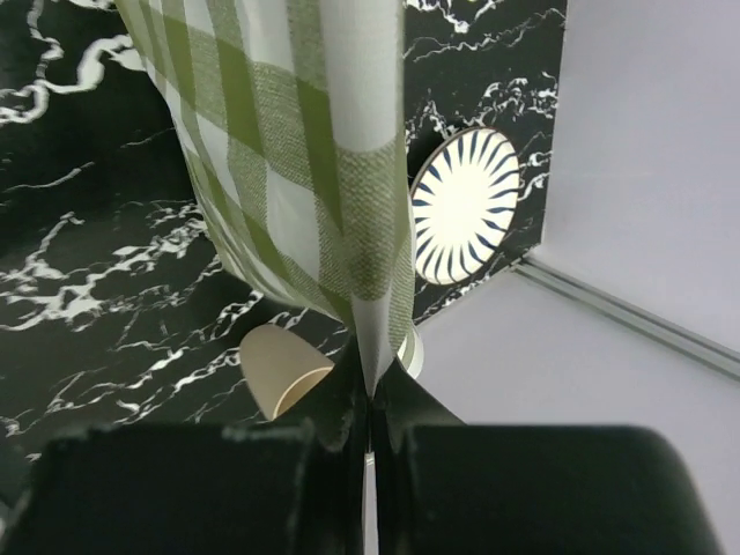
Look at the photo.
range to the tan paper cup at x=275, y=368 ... 400 mm
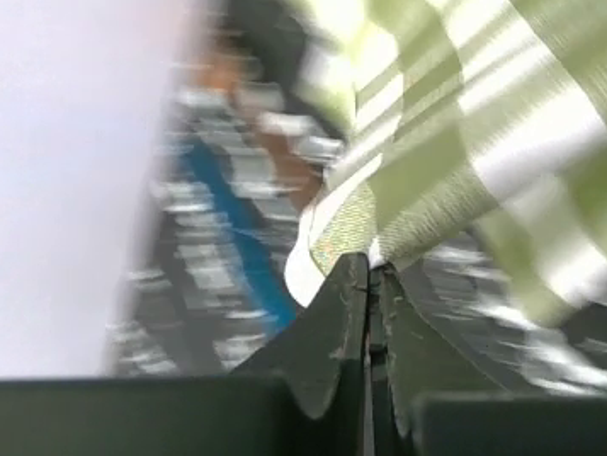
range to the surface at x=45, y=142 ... 433 mm
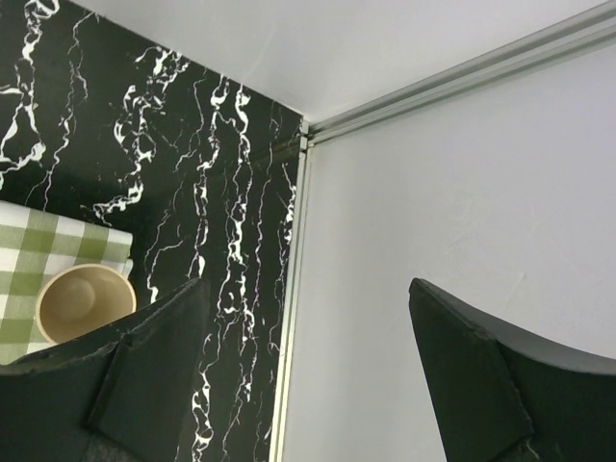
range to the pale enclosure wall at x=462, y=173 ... 478 mm
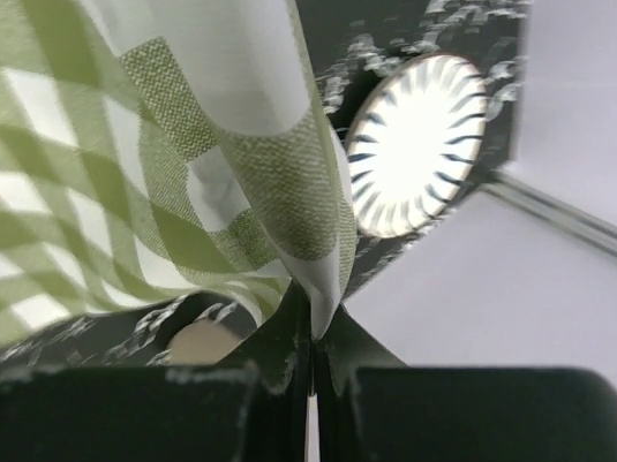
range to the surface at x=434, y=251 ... 630 mm
